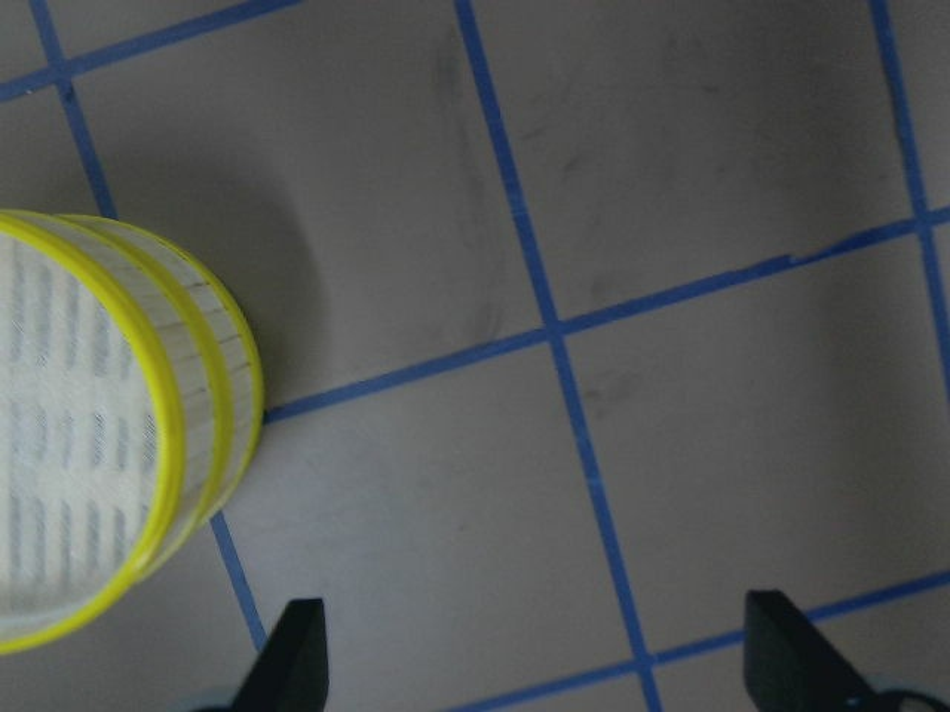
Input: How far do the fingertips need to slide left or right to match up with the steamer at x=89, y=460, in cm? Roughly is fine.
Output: Around 21 centimetres to the left.
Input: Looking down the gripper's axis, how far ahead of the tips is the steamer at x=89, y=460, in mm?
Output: 185 millimetres.
